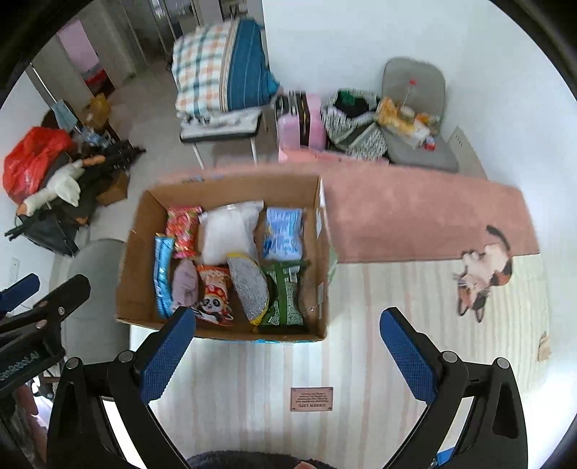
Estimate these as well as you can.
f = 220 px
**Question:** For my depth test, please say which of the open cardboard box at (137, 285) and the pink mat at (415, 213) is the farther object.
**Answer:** pink mat

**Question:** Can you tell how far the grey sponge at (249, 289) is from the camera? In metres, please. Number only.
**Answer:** 0.330

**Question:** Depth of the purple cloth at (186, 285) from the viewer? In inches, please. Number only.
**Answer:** 13.5

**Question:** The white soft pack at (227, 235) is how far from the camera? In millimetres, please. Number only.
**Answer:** 363

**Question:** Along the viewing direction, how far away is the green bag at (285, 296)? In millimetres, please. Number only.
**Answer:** 320

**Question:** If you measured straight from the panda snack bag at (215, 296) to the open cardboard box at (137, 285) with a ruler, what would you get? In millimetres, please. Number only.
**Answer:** 154

